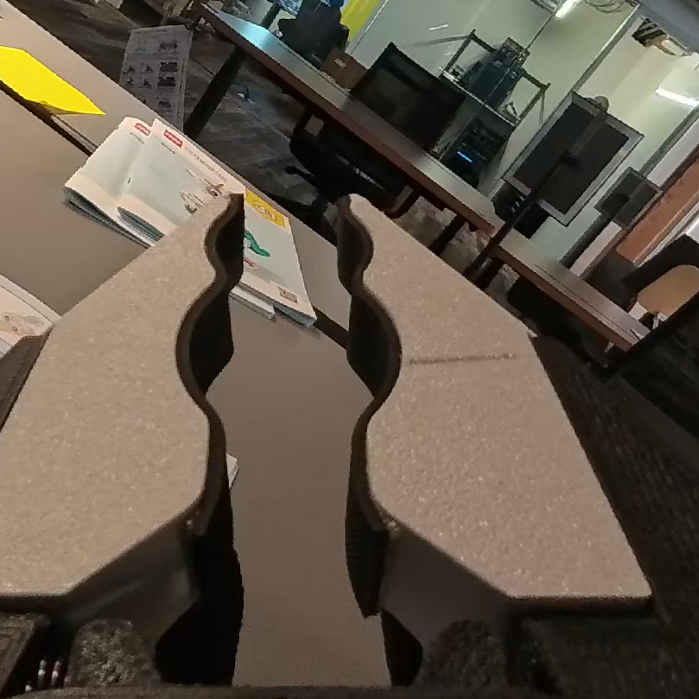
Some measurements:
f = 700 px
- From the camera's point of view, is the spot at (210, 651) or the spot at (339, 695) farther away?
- The spot at (210, 651).
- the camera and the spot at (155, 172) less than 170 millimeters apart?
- No.
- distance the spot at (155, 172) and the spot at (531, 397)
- ~370 millimeters.
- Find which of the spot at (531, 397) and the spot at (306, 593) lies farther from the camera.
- The spot at (306, 593).
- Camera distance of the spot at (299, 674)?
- ~206 millimeters.
